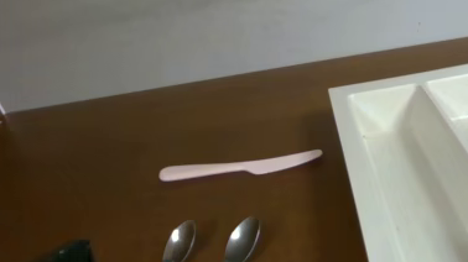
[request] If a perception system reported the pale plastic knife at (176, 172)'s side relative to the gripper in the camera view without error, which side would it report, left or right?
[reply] left
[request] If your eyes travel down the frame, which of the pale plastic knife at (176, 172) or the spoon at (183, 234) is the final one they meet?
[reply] the spoon
